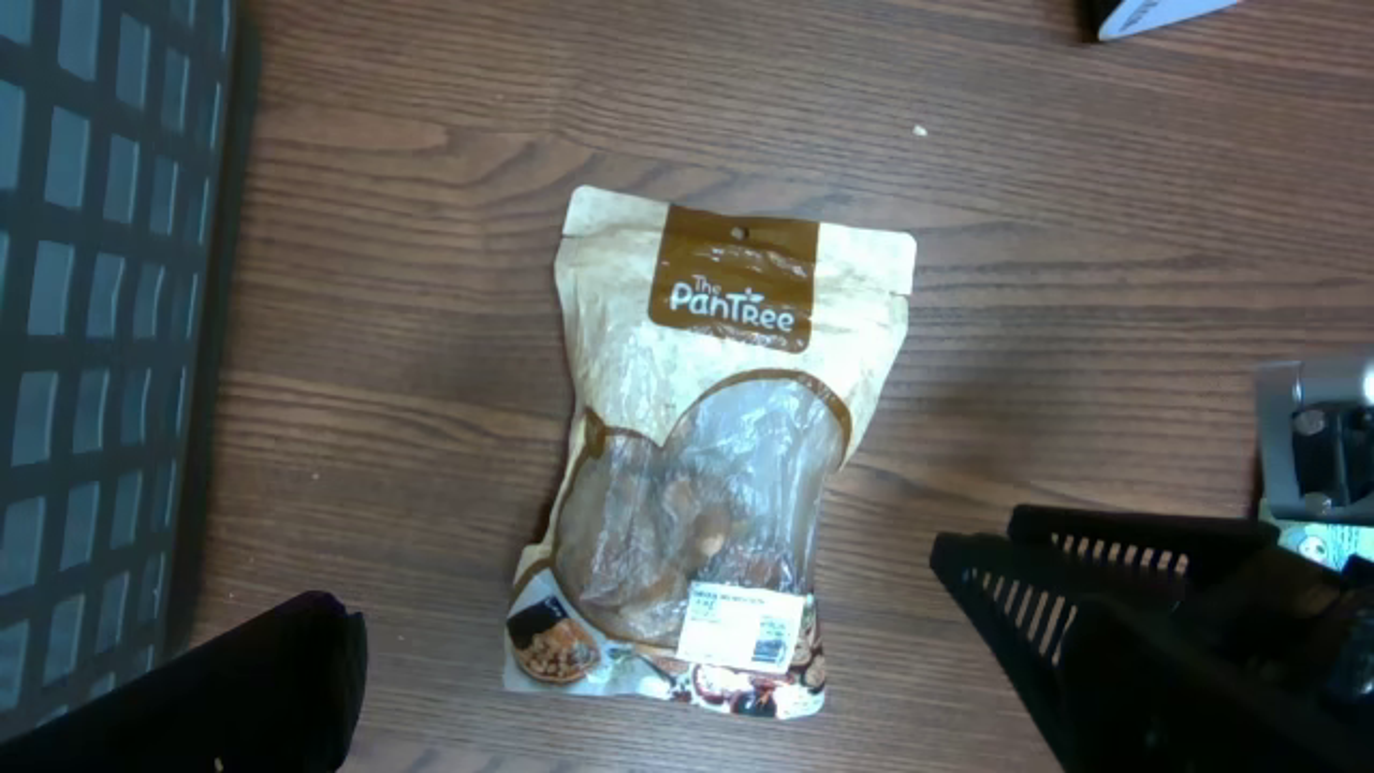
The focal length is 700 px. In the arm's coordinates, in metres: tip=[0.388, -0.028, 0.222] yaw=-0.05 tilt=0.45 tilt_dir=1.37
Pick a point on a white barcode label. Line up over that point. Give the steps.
White barcode label: at (741, 623)
Spot straight below the gripper: (657, 464)
Error right in the image ≈ 0.036 m
Error up in the image ≈ -0.067 m
Image right, in the arm's axes = (cos(yaw), sin(yaw)) = (cos(-0.05), sin(-0.05)) = (0.999, -0.050)
Image up, in the arm's axes = (-sin(yaw), cos(yaw)) = (0.050, 0.999)
Move = error right * image right + error up * image up = 0.036 * (0.999, -0.050) + (-0.067) * (0.050, 0.999) = (0.033, -0.069) m
Goal = tip + move = (0.388, -0.028) + (0.033, -0.069) = (0.421, -0.097) m
Distance to move = sqrt(0.033^2 + (-0.069)^2) = 0.076 m
Lined up before moving (within 0.02 m)? 0.076 >= 0.02, so no
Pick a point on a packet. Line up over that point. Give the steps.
Packet: at (737, 312)
Spot straight below the gripper: (657, 464)
Error right in the image ≈ 0.033 m
Error up in the image ≈ 0.065 m
Image right, in the arm's axes = (cos(yaw), sin(yaw)) = (cos(-0.05), sin(-0.05)) = (0.999, -0.050)
Image up, in the arm's axes = (-sin(yaw), cos(yaw)) = (0.050, 0.999)
Move = error right * image right + error up * image up = 0.033 * (0.999, -0.050) + 0.065 * (0.050, 0.999) = (0.036, 0.063) m
Goal = tip + move = (0.388, -0.028) + (0.036, 0.063) = (0.424, 0.035) m
Distance to move = sqrt(0.036^2 + 0.063^2) = 0.073 m
Lined up before moving (within 0.02 m)? 0.073 >= 0.02, so no
